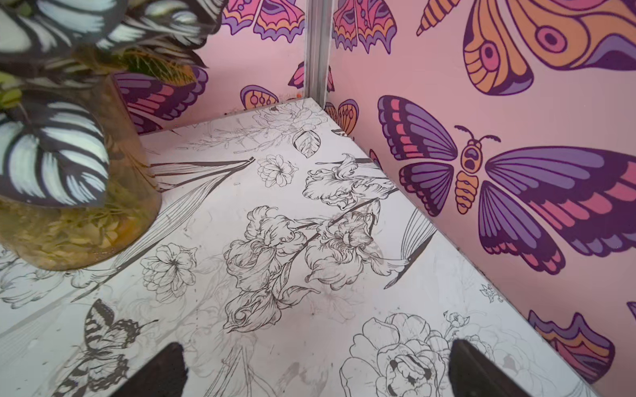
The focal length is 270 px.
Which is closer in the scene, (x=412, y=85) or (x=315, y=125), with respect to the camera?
(x=412, y=85)

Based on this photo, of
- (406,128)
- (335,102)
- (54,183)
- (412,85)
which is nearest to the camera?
(54,183)

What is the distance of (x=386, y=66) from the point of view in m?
0.37

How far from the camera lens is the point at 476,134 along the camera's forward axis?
0.28 m

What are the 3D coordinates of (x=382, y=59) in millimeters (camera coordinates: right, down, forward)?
(88, -178, 376)

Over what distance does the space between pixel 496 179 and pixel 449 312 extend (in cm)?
13.5

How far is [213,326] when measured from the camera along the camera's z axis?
0.24 meters

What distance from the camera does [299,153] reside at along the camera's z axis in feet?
1.36

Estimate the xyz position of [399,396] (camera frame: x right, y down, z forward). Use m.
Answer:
(0.066, 0.152, 0.219)

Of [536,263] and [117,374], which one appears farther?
[536,263]

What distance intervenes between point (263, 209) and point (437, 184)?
0.22m

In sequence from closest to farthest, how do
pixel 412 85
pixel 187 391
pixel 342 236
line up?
pixel 187 391 → pixel 342 236 → pixel 412 85

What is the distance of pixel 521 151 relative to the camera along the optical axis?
25.1 centimetres

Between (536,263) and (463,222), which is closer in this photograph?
(536,263)

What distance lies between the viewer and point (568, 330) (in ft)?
0.85

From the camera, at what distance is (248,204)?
341mm

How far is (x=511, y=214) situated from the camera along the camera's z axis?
0.28 m

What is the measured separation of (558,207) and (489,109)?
10.3 centimetres

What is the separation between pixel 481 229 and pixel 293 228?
21.6 centimetres

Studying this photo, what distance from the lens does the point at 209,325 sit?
24.4 cm

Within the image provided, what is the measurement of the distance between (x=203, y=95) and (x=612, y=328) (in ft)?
1.87

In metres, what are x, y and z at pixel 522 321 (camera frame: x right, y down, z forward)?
(0.203, 0.115, 0.268)

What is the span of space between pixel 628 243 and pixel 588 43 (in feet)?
0.46
